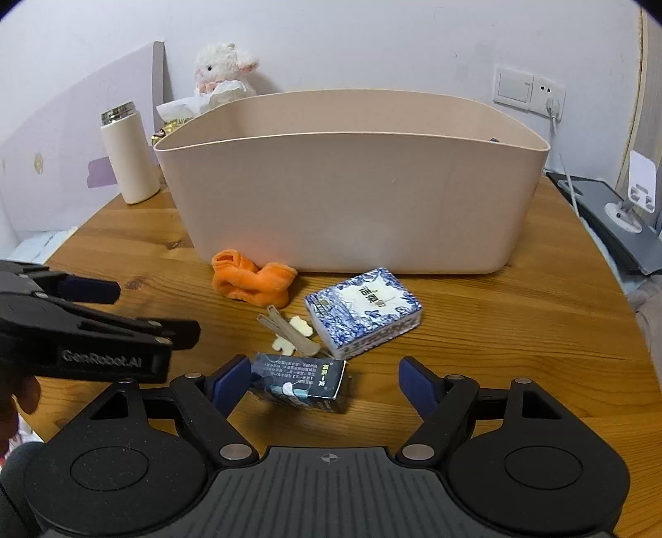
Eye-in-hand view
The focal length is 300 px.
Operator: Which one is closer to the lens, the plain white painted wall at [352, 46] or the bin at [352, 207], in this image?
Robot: The bin.
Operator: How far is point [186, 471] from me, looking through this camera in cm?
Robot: 4.8 centimetres.
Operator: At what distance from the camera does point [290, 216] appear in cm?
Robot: 20.2 centimetres.
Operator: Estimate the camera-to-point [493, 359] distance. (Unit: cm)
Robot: 18.3 centimetres.
